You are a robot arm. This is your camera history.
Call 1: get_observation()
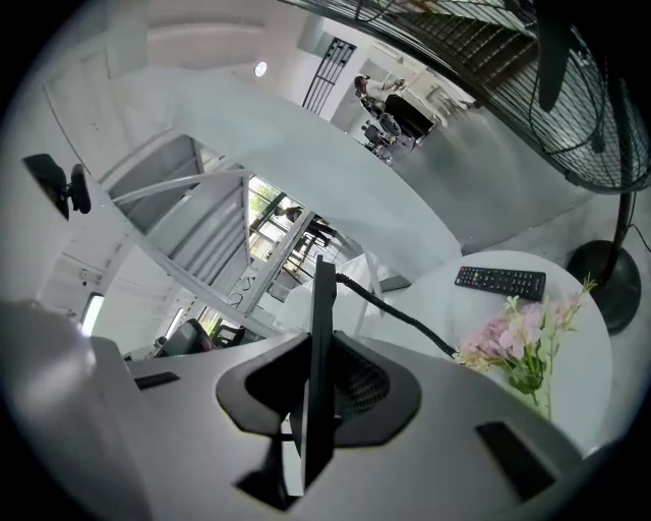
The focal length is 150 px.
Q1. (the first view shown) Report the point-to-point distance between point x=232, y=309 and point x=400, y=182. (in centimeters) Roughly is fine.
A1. ~63 cm

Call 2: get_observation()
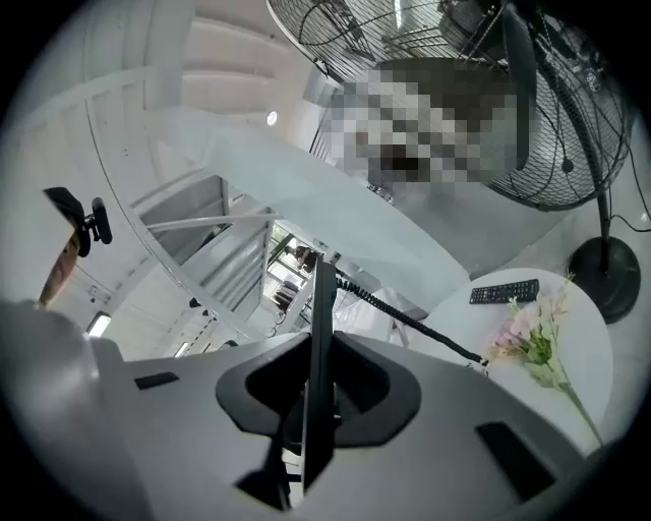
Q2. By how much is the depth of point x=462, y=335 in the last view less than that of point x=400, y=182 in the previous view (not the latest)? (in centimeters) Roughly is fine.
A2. 14 cm

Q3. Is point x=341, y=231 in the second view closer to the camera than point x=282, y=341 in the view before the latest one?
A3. Nope

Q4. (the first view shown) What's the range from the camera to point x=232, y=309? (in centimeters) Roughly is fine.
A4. ~38 cm

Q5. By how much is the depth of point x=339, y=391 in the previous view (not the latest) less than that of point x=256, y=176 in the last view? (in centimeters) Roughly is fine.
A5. 53 cm

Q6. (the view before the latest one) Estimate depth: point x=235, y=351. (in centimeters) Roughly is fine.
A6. ~7 cm

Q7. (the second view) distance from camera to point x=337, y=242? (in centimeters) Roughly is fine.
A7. ~64 cm

